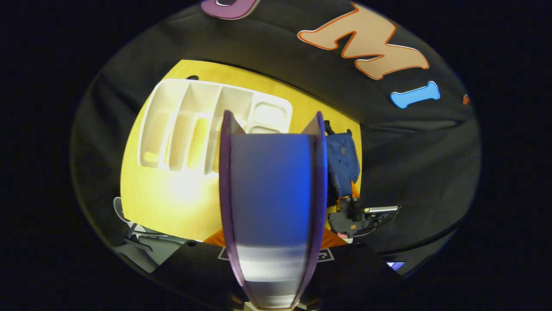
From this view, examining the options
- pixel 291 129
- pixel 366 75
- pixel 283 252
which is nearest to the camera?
pixel 283 252

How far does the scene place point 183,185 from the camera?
36.9 cm

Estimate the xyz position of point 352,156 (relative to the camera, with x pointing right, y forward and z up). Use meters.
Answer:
(0.341, 0.549, 0.008)

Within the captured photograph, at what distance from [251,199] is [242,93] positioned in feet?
1.04

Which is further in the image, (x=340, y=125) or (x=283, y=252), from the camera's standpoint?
(x=340, y=125)

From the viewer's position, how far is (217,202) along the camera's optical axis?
41.2 cm

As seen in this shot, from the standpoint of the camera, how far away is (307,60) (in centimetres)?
31.8

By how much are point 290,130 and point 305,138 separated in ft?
1.65

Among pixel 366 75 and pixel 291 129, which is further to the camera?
pixel 291 129

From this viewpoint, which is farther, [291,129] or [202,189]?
[291,129]

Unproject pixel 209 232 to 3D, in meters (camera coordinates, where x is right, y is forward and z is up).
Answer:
(-0.240, 0.388, -0.304)

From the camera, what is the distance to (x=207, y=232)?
1.264 feet

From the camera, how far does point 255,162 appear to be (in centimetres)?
7.2

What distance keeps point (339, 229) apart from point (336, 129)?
0.56 meters

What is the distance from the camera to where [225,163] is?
68 mm

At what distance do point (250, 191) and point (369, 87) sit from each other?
551mm

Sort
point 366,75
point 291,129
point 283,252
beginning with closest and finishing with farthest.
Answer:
1. point 283,252
2. point 366,75
3. point 291,129

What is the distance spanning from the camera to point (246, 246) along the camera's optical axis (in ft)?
0.23

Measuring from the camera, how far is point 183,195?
0.36m

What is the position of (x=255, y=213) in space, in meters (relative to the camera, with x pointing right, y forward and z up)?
(-0.012, 0.069, -0.034)

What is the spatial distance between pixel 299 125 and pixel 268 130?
28.7 centimetres

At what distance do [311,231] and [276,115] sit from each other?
32.2 centimetres

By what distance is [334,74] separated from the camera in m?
0.36
